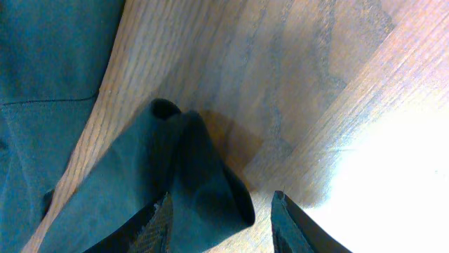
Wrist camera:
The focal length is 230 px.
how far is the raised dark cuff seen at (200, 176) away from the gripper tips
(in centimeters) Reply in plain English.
Distance from the fingertips to the raised dark cuff seen at (200, 176): 2.3 cm.
